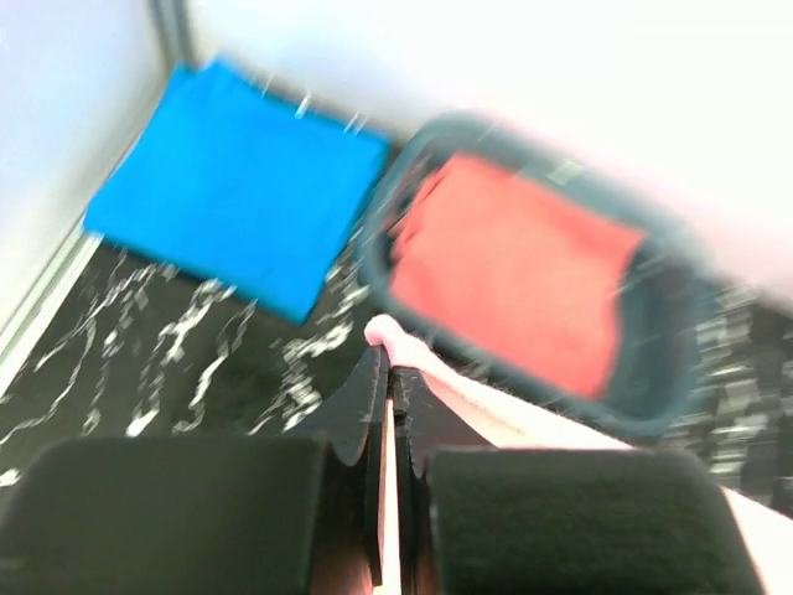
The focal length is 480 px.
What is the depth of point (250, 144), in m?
0.510
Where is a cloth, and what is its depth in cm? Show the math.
Position in the image: (238, 191)
Endpoints: (140, 139), (348, 237)
Apparent size = √((348 − 140)² + (237 − 139)²) = 230 px
Physical size ≈ 23.1 cm
Depth = focal length × physical size / apparent size = 480 × 23.1 / 230 = 48.2 cm
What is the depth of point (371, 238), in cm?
45.1
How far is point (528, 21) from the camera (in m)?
0.409
